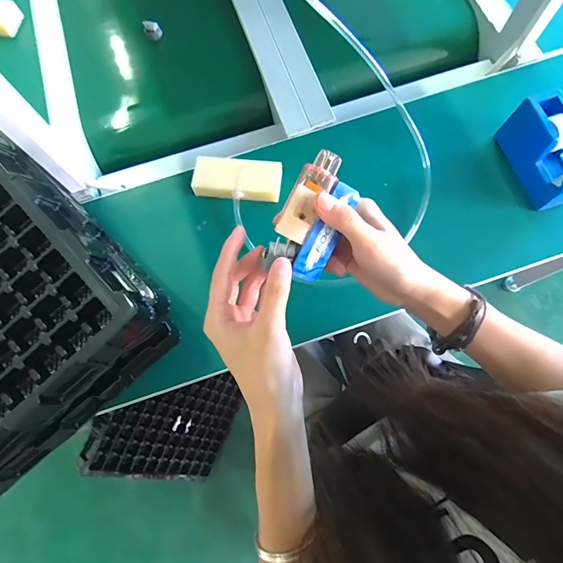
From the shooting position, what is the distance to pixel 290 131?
54.4 cm

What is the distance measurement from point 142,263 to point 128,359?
141 millimetres

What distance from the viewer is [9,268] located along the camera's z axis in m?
0.394

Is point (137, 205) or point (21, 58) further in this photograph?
point (21, 58)

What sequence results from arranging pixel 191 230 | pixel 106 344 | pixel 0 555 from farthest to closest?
pixel 0 555, pixel 191 230, pixel 106 344

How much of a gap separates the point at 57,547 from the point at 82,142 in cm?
111.3

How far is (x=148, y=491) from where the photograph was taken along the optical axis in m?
1.080

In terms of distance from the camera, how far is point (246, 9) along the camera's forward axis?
616mm

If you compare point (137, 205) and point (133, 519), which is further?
point (133, 519)

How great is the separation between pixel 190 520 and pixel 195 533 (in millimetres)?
39

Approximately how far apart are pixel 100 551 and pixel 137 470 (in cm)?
34.7

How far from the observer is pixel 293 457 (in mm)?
271

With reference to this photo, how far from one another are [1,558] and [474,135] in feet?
5.148

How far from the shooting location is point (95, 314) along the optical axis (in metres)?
0.366

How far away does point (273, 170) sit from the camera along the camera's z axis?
504 millimetres

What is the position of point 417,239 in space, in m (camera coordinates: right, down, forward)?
(0.201, -0.062, 0.532)

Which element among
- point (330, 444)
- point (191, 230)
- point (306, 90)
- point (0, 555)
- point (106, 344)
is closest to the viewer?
point (106, 344)

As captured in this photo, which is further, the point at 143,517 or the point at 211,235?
the point at 143,517

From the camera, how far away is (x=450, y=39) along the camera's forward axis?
66.6 centimetres

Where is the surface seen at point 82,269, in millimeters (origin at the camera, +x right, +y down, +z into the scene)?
(-204, -12, 369)

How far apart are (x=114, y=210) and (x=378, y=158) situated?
15.75 inches

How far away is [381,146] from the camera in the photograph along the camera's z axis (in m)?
0.533

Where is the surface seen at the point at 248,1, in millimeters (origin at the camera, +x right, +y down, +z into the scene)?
(-56, -482, 621)
